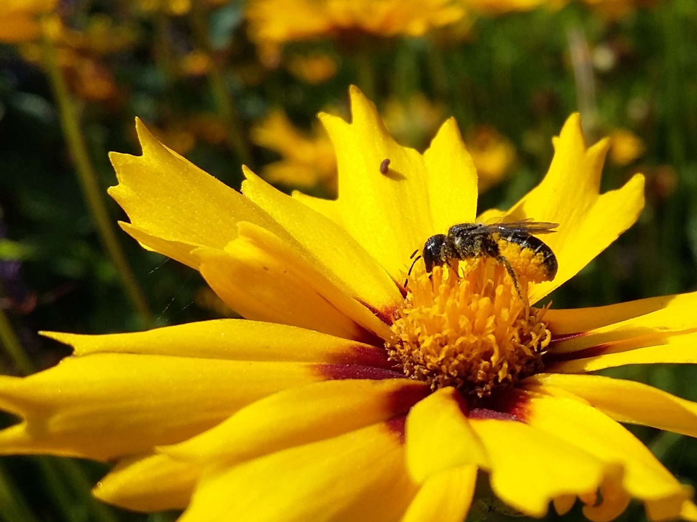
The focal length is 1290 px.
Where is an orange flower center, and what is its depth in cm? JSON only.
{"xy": [471, 326], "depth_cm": 8.3}
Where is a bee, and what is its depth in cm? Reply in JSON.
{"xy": [487, 245], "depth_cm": 9.0}
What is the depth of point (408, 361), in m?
0.083
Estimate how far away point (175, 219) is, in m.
0.080
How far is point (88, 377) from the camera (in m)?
0.069
